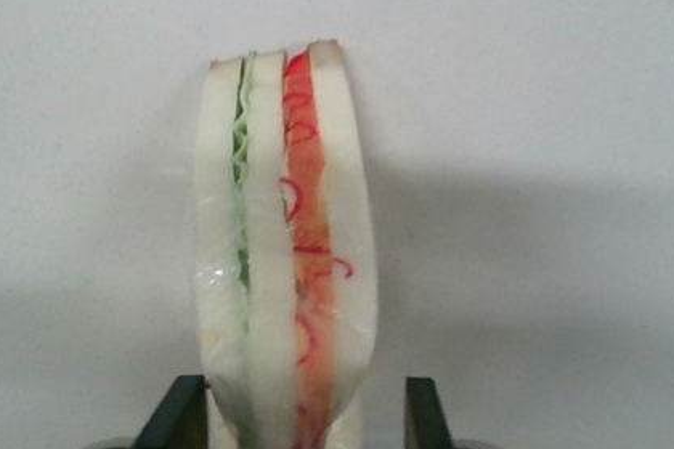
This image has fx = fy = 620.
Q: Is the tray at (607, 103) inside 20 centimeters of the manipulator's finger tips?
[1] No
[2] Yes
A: [2]
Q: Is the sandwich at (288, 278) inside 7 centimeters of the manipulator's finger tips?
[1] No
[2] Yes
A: [2]
